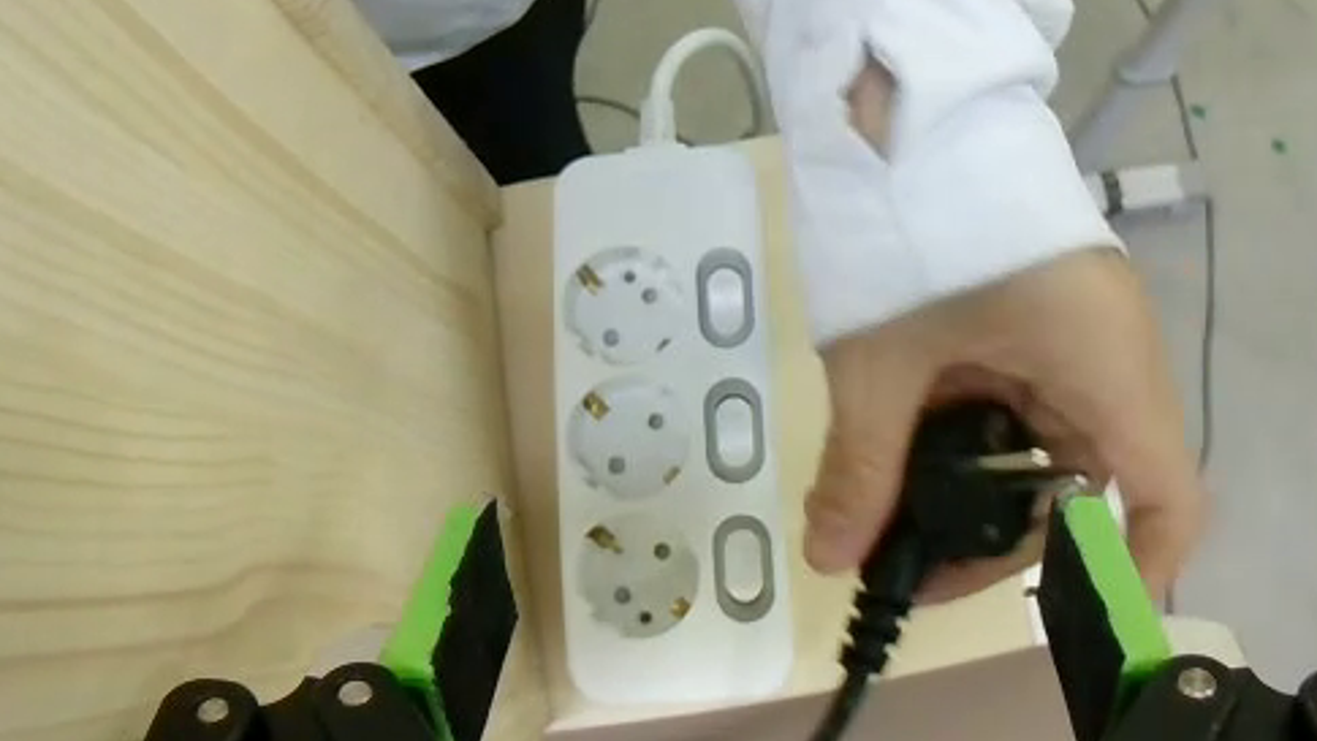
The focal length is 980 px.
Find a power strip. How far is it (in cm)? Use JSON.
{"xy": [669, 473], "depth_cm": 29.4}
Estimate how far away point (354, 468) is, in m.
0.20
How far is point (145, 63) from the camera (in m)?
0.14
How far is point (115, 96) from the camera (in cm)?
12.7
